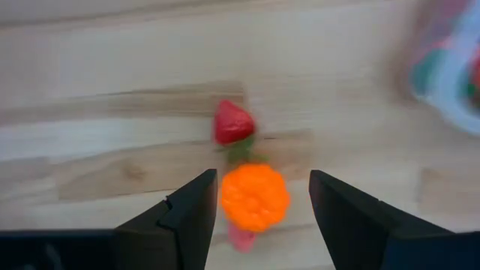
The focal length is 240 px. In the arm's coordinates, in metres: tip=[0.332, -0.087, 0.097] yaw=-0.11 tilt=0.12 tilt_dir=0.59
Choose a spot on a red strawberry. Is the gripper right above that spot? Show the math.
Red strawberry: pixel (231, 121)
Spot straight below the gripper: (247, 138)
Gap right in the picture ≈ -0.011 m
Gap up in the picture ≈ 0.013 m
Picture right, in the arm's axes = (cos(yaw), sin(yaw)) = (cos(-0.11), sin(-0.11)) = (0.994, -0.110)
Picture up, in the arm's axes = (-sin(yaw), cos(yaw)) = (0.110, 0.994)
Move = gap right × picture right + gap up × picture up = -0.011 × (0.994, -0.110) + 0.013 × (0.110, 0.994) = (-0.010, 0.014) m
Goal = tip + move = (0.332, -0.087) + (-0.010, 0.014) = (0.322, -0.073) m
Distance to move = √((-0.010)² + 0.014²) = 0.017 m
Lined up (within 0.02 m)? 0.017 < 0.02, so yes
